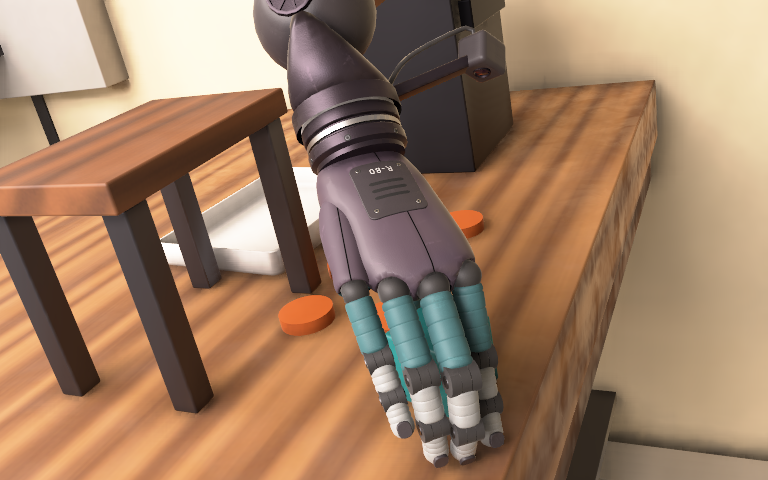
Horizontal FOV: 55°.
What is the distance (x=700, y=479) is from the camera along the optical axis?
1.12 m

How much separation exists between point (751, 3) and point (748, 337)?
1.578 ft

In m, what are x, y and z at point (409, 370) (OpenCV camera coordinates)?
(0.013, 0.065, 0.365)

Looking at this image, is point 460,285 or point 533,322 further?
point 533,322

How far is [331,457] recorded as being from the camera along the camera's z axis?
41.4cm

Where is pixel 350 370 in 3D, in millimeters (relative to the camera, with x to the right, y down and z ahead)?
(-22, 87, 489)

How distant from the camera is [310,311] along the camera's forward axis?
1.813 feet

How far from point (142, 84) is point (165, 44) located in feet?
0.34

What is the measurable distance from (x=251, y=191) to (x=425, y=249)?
1.545 feet

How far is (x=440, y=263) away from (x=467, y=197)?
0.35 m

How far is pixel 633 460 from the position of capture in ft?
3.88

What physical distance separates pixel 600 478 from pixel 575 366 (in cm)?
72.4

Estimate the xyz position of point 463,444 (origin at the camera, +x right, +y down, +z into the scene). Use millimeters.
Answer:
(40, 104, 372)

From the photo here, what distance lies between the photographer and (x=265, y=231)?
73.7cm

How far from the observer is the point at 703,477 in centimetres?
112.4

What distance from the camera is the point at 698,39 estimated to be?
0.93 metres

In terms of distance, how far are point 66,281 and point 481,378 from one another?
1.682 feet

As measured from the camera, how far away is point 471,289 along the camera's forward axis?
1.261ft

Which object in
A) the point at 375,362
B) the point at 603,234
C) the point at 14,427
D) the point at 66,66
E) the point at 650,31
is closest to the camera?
the point at 375,362

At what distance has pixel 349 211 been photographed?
0.40 metres

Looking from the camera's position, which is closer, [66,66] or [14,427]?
[14,427]

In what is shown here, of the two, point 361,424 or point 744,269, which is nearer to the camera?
point 361,424

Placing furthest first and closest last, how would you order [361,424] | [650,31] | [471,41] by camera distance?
[650,31], [471,41], [361,424]
